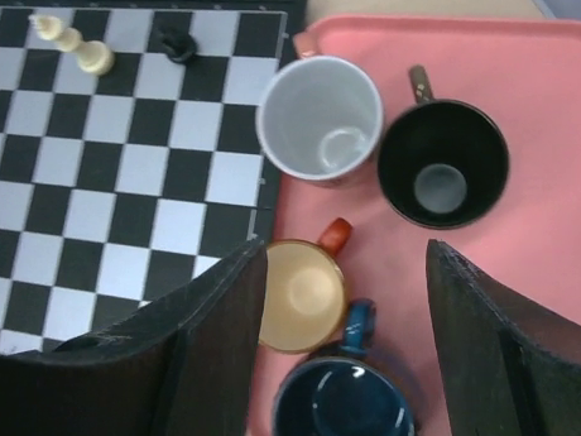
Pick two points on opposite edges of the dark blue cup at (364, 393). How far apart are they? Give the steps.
True span ≈ 7.3 cm
Edges: (278, 393), (414, 393)
Span in pixels = 414 - 278 = 136 px
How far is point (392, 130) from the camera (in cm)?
25.8
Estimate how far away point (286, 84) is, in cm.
27.4
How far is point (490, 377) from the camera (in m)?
0.082
